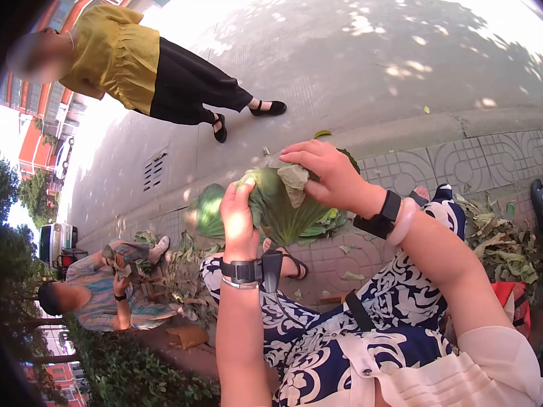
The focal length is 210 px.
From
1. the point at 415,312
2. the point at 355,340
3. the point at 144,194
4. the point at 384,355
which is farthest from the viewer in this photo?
the point at 144,194

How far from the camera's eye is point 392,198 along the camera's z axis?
10.55 inches

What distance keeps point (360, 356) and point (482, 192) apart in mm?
858

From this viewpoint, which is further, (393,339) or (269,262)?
(269,262)

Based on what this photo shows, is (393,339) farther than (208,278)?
No

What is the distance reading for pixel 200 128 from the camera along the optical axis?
145.7cm

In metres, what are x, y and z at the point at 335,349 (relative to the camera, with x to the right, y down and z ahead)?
(0.086, 0.208, 0.232)

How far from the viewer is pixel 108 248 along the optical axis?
72.0 cm

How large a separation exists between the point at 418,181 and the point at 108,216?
318.8 cm

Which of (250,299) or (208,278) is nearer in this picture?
(250,299)

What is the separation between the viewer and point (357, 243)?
0.776 metres

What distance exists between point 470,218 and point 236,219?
0.761m

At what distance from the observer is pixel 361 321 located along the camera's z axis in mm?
365

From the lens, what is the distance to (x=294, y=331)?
1.382 ft

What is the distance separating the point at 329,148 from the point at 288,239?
0.259 m

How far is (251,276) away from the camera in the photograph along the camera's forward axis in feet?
1.041

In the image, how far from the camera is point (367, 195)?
27.7 centimetres

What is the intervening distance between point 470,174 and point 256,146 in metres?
1.126

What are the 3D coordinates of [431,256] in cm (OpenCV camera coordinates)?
(22.8, 7.6, 22.6)

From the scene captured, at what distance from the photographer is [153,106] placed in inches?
32.76

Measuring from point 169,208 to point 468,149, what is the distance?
1.813m

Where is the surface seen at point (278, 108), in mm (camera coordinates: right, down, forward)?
(28, -545, 1106)

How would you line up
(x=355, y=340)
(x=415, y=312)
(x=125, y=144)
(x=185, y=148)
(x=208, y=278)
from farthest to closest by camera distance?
1. (x=125, y=144)
2. (x=185, y=148)
3. (x=208, y=278)
4. (x=415, y=312)
5. (x=355, y=340)
